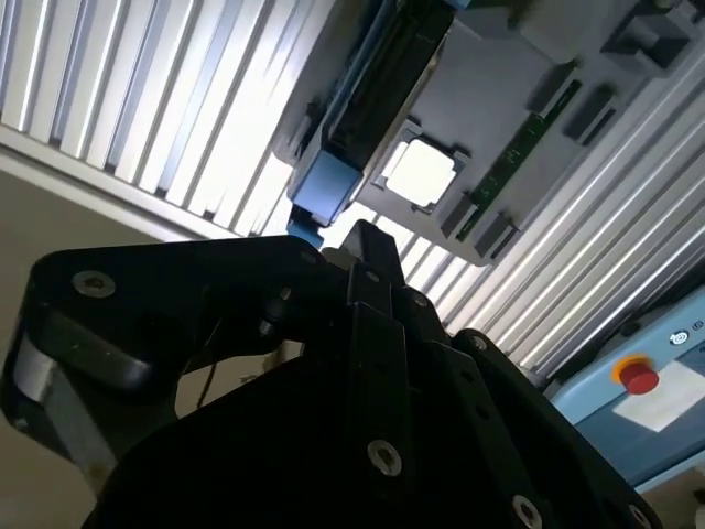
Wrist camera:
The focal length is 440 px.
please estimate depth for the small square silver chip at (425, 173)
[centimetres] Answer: About 32.3 cm
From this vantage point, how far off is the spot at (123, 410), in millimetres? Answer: About 67 mm
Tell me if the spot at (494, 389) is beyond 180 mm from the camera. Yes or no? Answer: No
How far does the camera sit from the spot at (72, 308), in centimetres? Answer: About 6.7 cm
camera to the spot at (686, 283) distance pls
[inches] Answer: About 16.1 in
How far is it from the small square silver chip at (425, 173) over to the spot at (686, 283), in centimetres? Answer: About 29.0 cm
